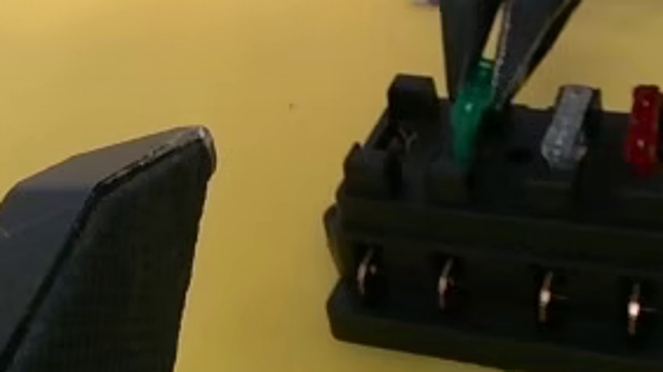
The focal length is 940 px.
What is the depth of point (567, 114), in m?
0.16
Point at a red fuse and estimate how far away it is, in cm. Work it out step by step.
Pixel: (640, 151)
Endpoints: (643, 88), (643, 175)
Size in the image = 175 - 88 = 87 px
True size ≈ 1.4 cm
Depth = focal length · true size / size in the image = 940 · 1.4 / 87 = 15.1 cm
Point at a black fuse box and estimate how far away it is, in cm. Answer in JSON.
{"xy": [584, 269], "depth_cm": 15.5}
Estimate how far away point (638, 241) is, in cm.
15.1
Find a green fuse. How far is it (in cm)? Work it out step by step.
Pixel: (473, 100)
Endpoints: (454, 156), (487, 60)
Size in the image = √((487 - 454)² + (156 - 60)²) = 102 px
True size ≈ 1.8 cm
Depth = focal length · true size / size in the image = 940 · 1.8 / 102 = 16.6 cm
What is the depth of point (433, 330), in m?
0.16
